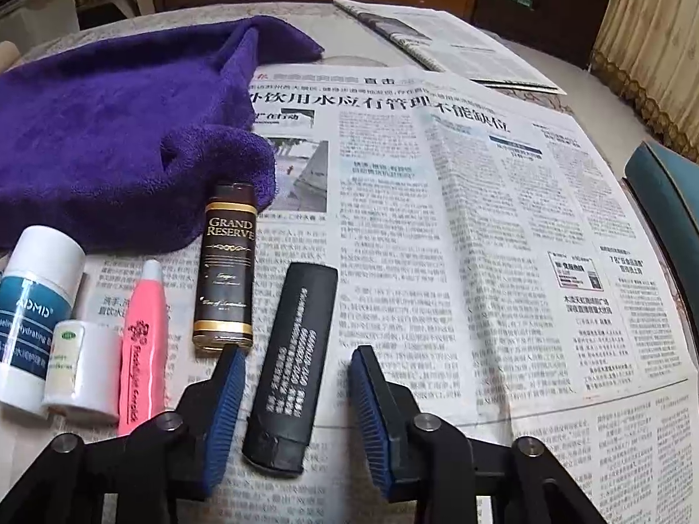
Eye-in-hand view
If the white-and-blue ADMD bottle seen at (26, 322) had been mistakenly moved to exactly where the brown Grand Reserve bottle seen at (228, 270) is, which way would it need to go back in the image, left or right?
Left
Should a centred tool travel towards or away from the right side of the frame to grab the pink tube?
Away from
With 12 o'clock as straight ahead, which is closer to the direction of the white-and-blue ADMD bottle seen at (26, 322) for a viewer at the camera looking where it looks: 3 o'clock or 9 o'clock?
9 o'clock
